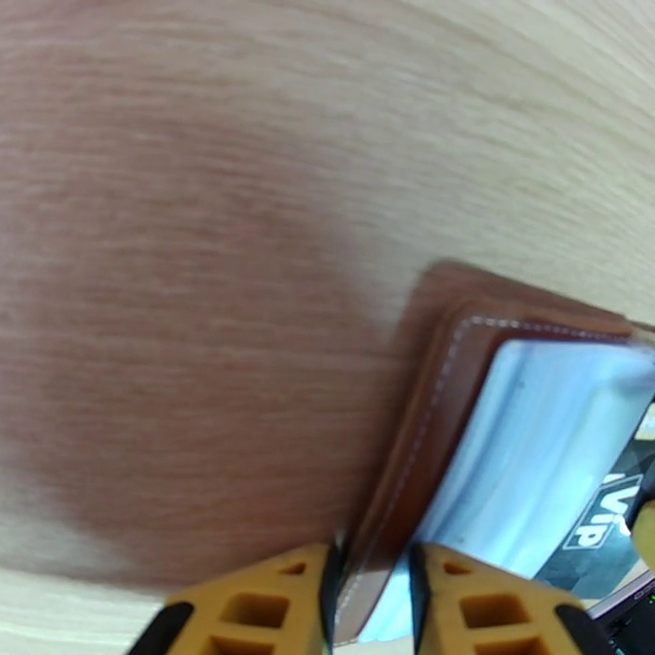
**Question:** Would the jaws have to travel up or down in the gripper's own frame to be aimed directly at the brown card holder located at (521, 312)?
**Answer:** Go up.

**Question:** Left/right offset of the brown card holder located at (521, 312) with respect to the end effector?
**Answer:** Best guess: 2.5 centimeters right.

